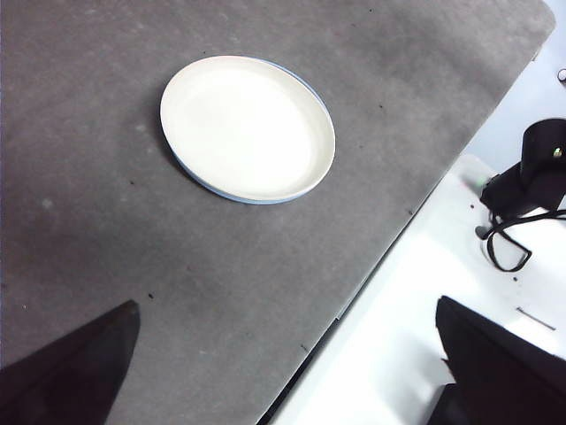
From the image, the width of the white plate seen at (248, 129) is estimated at 20.2 centimetres.
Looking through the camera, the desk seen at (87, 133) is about 43.3 centimetres away.
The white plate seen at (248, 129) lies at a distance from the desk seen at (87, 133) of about 17.5 centimetres.
